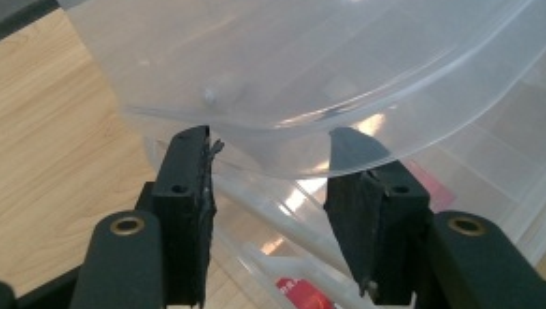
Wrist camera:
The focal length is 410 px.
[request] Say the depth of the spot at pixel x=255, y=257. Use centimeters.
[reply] about 29.2 centimeters
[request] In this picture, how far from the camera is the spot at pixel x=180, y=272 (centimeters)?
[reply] about 7.8 centimeters
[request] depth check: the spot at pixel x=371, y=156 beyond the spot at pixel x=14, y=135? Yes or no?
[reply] no
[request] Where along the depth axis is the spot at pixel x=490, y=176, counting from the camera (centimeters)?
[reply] about 35.3 centimeters
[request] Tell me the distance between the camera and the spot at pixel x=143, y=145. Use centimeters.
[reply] about 33.4 centimeters
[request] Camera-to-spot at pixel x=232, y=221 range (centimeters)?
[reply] about 30.9 centimeters
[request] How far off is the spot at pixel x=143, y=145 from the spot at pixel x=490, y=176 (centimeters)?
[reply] about 28.9 centimeters
